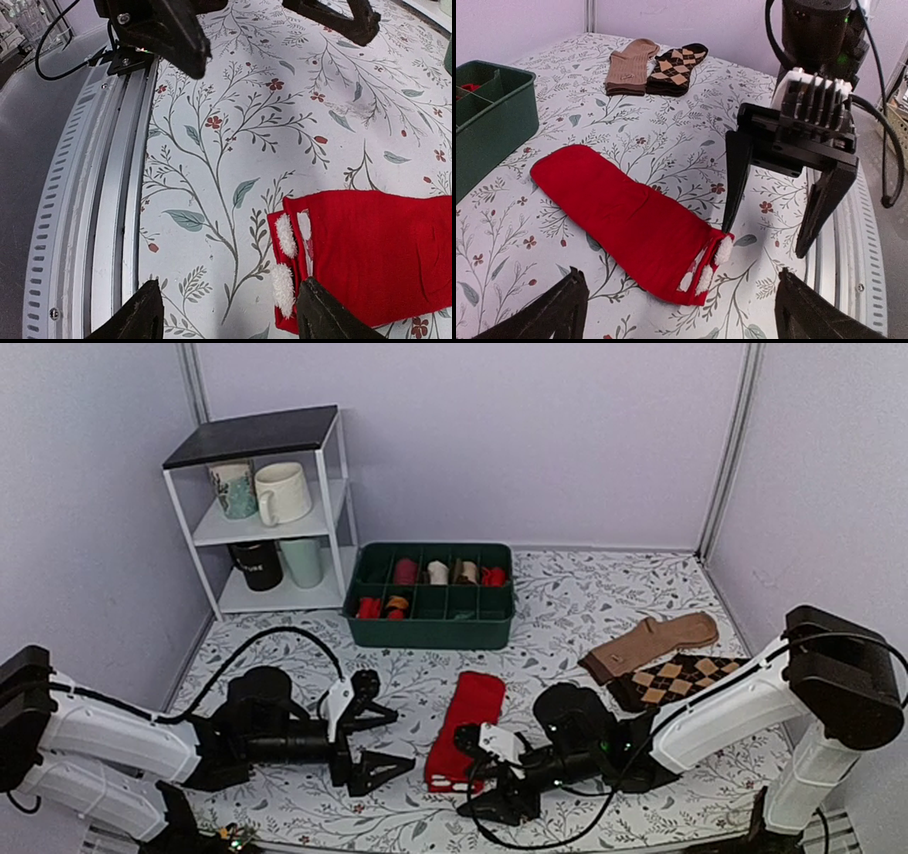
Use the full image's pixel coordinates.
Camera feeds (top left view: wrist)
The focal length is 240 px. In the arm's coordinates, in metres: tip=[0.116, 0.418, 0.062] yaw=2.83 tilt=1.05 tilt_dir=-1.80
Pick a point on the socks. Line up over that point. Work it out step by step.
Socks: at (374, 247)
Going straight down, the gripper lands at: (242, 298)
Error right in the picture ~ 0.083 m
Error up in the picture ~ 0.018 m
Picture right, in the arm's axes = (cos(yaw), sin(yaw)) = (cos(2.83), sin(2.83)) = (-0.952, 0.307)
Picture up, in the arm's axes = (-sin(yaw), cos(yaw)) = (-0.307, -0.952)
Move = error right * picture right + error up * picture up = 0.083 * (-0.952, 0.307) + 0.018 * (-0.307, -0.952) = (-0.085, 0.008) m
New position = tip + move = (0.116, 0.418) + (-0.085, 0.008) = (0.031, 0.426) m
Distance to move = sqrt((-0.085)**2 + 0.008**2) = 0.085 m
Lined up already (within 0.02 m)? 0.085 >= 0.02, so no
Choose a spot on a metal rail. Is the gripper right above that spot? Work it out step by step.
Metal rail: at (106, 177)
Going straight down, the gripper lands at: (242, 298)
Error right in the picture ~ -0.122 m
Error up in the picture ~ 0.101 m
Picture right, in the arm's axes = (cos(yaw), sin(yaw)) = (cos(2.83), sin(2.83)) = (-0.952, 0.307)
Picture up, in the arm's axes = (-sin(yaw), cos(yaw)) = (-0.307, -0.952)
Move = error right * picture right + error up * picture up = -0.122 * (-0.952, 0.307) + 0.101 * (-0.307, -0.952) = (0.085, -0.134) m
New position = tip + move = (0.116, 0.418) + (0.085, -0.134) = (0.201, 0.284) m
Distance to move = sqrt(0.085**2 + (-0.134)**2) = 0.159 m
Lined up (within 0.02 m)? 0.159 >= 0.02, so no
